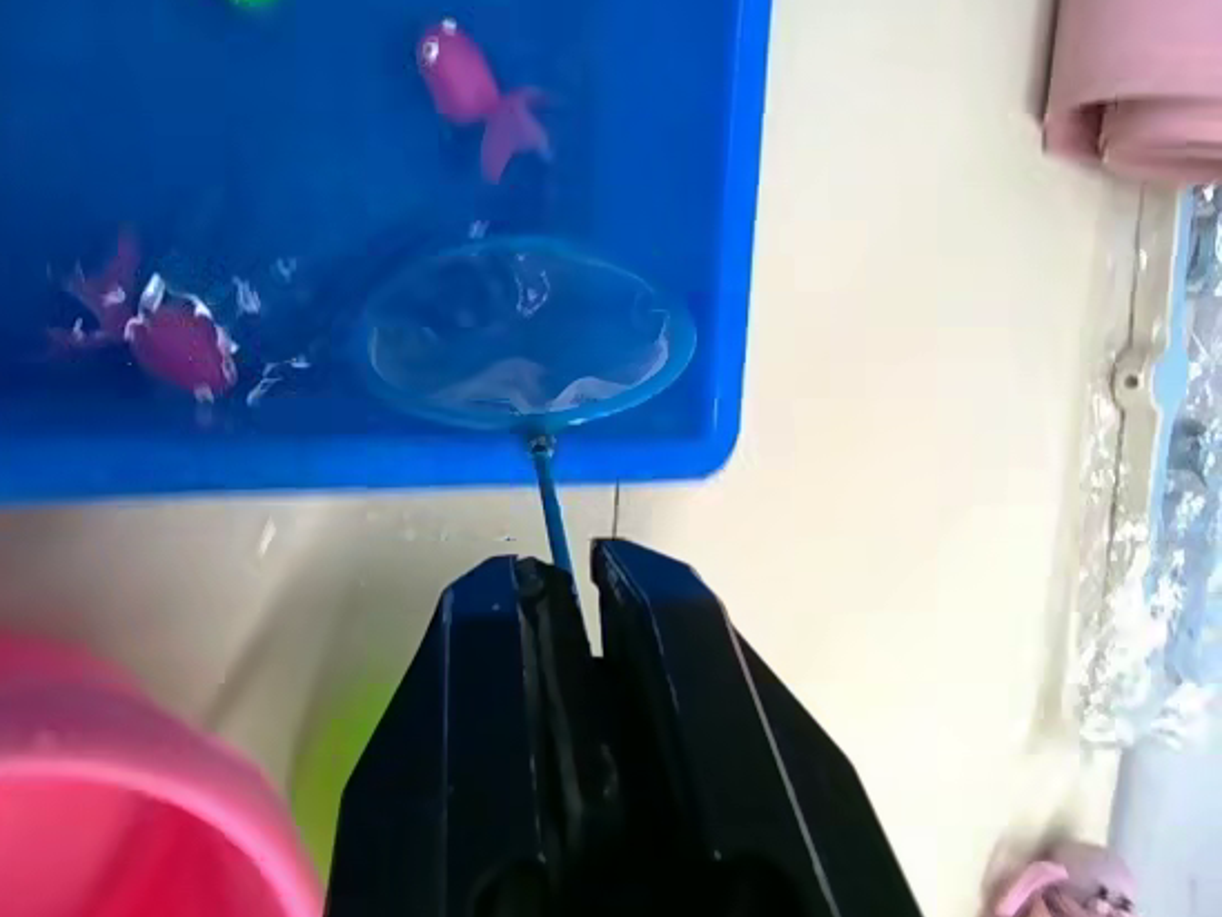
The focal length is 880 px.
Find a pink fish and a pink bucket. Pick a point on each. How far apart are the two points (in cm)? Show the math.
Pink fish: at (457, 76), depth ~ 19.1 cm
Pink bucket: at (36, 860), depth ~ 17.7 cm
Offset in the image plane ~ 18.7 cm
Depth offset = 19.1 - 17.7 = 1.4 cm
Straight-line distance = sqrt(offset in the image plane**2 + depth offset**2) = sqrt(18.7**2 + 1.4**2) = 18.8 cm
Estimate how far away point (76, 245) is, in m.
0.162
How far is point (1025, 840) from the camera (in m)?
0.431
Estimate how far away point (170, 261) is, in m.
0.171
